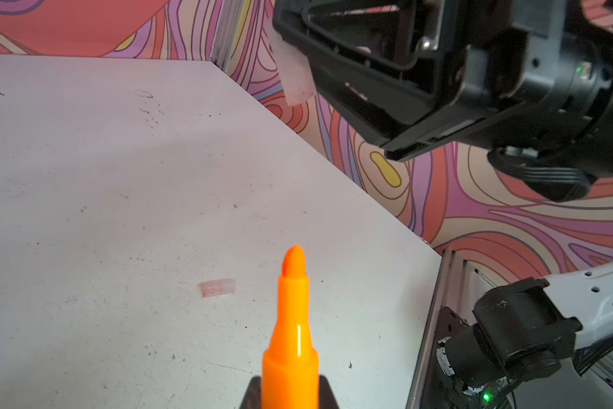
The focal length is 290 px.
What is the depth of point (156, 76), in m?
0.571
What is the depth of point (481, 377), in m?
0.343
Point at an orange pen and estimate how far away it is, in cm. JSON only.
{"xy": [292, 392], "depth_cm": 7.0}
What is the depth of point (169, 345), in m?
0.262
